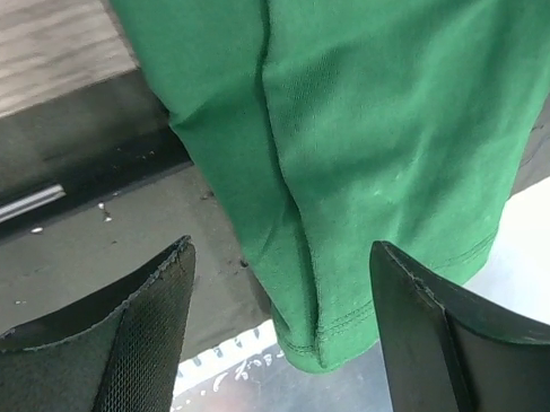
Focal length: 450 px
Query: How far into the scene is the spot at pixel (45, 308), counting from the camera?
Result: 6.8 inches.
Query: I'm trying to tell which is farther from the camera, the spot at pixel (459, 86) or the spot at pixel (7, 105).
Result: The spot at pixel (459, 86).
Query: camera distance: the spot at pixel (43, 279) less than the spot at pixel (473, 399)? (Y/N)
Result: N.
Query: Estimate depth: the spot at pixel (450, 215).
Result: 7.7 inches.
Query: How far off is the spot at pixel (452, 93) from whoever took this picture?
Result: 7.0 inches.
Query: distance the spot at pixel (45, 308) and the spot at pixel (459, 86)
Result: 7.3 inches.
